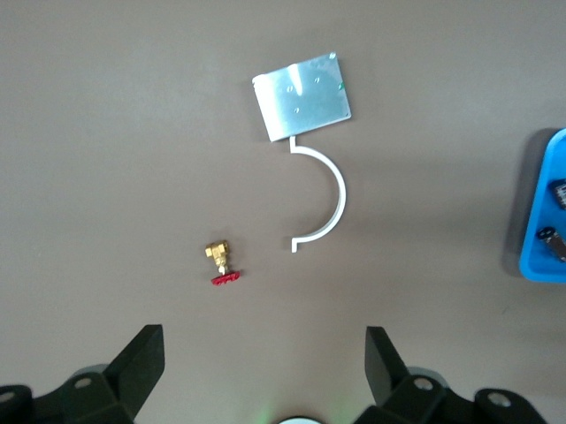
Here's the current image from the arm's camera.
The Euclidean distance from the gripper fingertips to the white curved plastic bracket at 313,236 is 17.0 inches.
